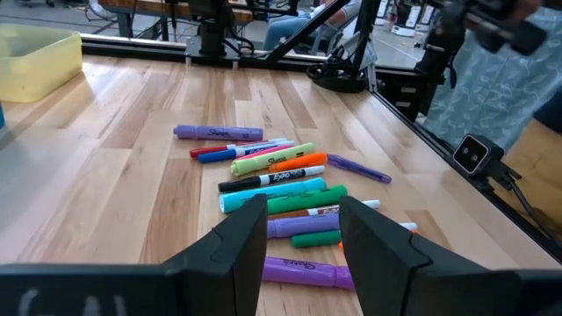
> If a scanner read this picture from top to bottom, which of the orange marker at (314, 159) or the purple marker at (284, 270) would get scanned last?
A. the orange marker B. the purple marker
B
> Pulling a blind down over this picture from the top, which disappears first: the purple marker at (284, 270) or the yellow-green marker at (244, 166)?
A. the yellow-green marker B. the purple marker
A
